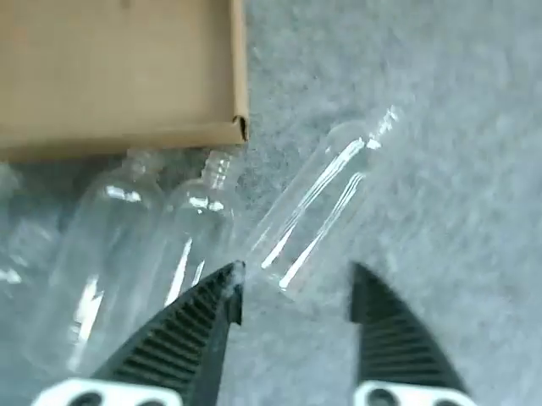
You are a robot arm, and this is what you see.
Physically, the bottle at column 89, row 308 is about 5.0 inches in length.
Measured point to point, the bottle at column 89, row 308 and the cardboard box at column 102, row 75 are 5.1 inches apart.
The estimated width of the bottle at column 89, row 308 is 1.9 inches.
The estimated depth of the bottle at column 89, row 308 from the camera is 8.1 inches.
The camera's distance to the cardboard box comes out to 8.7 inches.
